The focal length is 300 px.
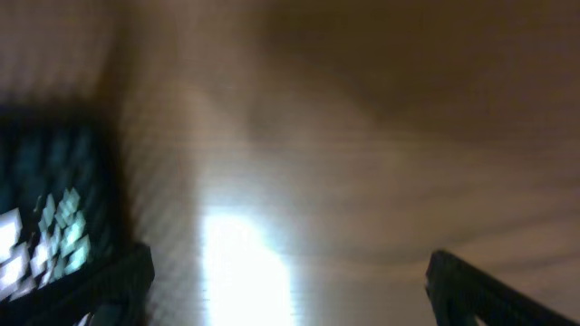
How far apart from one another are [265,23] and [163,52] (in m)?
0.054

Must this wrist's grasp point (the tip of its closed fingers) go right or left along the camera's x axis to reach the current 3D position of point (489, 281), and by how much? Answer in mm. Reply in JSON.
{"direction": "right", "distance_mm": 50}

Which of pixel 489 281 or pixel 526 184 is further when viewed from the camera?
pixel 526 184

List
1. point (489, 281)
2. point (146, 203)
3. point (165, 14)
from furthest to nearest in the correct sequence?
point (146, 203) → point (165, 14) → point (489, 281)

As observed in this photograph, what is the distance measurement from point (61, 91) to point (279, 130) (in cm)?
12.0

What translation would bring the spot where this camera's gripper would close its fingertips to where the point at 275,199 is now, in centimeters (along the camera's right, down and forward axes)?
(-0.7, -1.4, 6.8)

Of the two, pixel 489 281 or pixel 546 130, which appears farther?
pixel 546 130

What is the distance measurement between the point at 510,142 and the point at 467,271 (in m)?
0.108

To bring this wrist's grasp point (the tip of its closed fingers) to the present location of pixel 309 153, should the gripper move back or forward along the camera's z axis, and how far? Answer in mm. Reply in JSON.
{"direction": "forward", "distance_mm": 62}

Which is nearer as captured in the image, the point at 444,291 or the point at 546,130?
the point at 444,291

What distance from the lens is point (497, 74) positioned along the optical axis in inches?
5.66

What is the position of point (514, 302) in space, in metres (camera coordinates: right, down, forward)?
(0.049, 0.030, 0.063)

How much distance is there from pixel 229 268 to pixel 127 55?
0.130 meters

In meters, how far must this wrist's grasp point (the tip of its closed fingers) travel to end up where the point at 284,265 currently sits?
0.080

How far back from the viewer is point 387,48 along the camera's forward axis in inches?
5.67

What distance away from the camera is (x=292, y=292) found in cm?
17.4

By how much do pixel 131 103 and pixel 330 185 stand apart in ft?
0.377

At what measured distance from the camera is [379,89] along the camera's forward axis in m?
0.148

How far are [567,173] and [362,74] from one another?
11.9 cm

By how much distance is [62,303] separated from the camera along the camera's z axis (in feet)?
0.206

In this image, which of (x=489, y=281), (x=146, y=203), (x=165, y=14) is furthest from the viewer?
(x=146, y=203)

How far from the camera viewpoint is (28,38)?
0.498 ft

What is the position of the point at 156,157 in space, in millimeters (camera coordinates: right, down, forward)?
(-72, -2, 161)

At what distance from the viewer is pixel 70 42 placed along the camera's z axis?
0.151 metres

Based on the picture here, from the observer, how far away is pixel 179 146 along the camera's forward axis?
16.0 centimetres

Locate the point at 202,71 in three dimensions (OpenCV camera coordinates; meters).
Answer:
(-0.044, -0.047, 0.151)

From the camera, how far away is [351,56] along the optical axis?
0.146m
